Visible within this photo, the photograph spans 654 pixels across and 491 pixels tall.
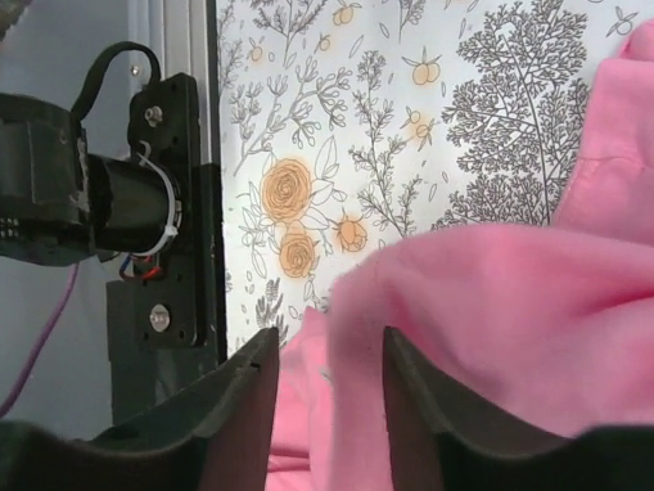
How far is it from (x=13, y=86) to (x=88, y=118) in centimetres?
15.4

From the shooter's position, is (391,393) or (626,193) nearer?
(391,393)

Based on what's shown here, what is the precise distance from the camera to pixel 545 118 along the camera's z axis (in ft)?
0.755

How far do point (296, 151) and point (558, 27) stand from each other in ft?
0.503

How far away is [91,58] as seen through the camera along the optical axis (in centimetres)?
45.6

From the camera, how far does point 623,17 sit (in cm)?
21.5

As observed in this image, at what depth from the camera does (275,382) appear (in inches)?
5.42

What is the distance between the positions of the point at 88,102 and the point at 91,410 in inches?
9.95

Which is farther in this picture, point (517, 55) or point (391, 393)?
point (517, 55)

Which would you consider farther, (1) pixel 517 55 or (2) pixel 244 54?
(2) pixel 244 54

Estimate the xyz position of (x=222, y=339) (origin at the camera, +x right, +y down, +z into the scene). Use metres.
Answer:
(-0.070, 0.064, 0.339)

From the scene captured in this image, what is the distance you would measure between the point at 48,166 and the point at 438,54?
210 millimetres

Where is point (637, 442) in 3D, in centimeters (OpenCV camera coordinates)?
(2.1, 1.3, 3.2)

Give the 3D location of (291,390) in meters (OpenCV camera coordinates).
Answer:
(-0.020, 0.080, 0.276)

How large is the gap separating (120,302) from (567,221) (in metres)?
0.332

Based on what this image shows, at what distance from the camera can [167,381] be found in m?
0.365

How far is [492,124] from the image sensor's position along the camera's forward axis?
24.4 centimetres

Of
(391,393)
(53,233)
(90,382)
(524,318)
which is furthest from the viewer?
(90,382)

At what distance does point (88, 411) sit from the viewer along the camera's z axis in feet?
1.384

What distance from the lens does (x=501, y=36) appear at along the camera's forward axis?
24.5 cm

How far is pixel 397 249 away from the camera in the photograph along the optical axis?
170mm

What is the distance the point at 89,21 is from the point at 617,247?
476mm

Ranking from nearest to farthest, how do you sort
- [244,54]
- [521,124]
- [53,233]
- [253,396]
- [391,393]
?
1. [253,396]
2. [391,393]
3. [521,124]
4. [53,233]
5. [244,54]
